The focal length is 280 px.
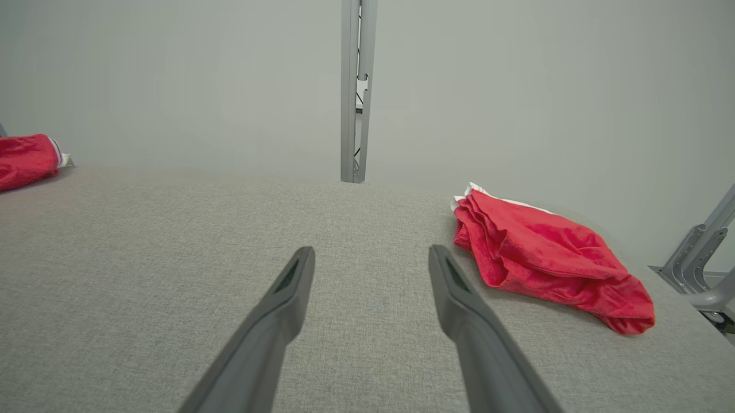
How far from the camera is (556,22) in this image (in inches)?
21.70

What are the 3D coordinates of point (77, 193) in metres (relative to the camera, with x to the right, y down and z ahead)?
(-0.378, -0.048, 0.354)

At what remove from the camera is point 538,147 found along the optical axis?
2.245 ft

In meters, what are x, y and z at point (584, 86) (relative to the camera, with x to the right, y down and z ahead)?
(0.479, -0.319, 0.605)

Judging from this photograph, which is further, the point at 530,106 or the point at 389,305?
the point at 530,106

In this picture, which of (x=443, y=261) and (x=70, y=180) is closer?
(x=443, y=261)

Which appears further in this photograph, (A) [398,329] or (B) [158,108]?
(B) [158,108]

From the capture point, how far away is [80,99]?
2.269 feet

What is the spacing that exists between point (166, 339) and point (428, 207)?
12.65 inches

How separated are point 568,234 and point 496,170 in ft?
1.579

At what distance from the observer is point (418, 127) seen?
0.691m

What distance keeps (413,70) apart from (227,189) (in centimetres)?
48.6

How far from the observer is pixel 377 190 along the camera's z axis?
448mm

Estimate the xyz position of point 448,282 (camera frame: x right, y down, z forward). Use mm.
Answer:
(25, 16, 86)

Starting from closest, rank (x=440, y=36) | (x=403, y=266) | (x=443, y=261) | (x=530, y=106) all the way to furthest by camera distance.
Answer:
(x=443, y=261)
(x=403, y=266)
(x=440, y=36)
(x=530, y=106)

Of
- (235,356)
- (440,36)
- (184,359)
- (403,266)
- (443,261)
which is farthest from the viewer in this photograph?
(440,36)

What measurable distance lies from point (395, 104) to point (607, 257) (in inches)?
21.49

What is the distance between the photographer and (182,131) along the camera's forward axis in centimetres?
72.4

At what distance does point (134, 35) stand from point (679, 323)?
1.043 m

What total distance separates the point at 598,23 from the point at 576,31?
4.2cm

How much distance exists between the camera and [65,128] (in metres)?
0.733

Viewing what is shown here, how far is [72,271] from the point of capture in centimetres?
23.4

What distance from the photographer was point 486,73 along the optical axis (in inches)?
24.22
